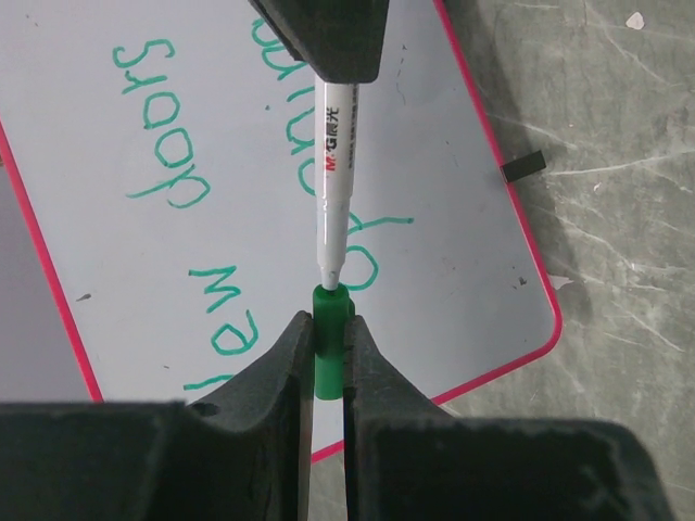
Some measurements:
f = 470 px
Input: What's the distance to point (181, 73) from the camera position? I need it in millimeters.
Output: Somewhere near 295 mm.
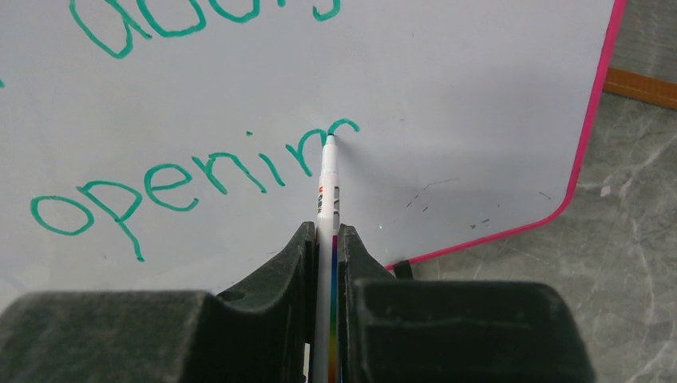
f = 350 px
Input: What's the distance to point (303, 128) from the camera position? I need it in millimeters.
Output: Somewhere near 177 mm.
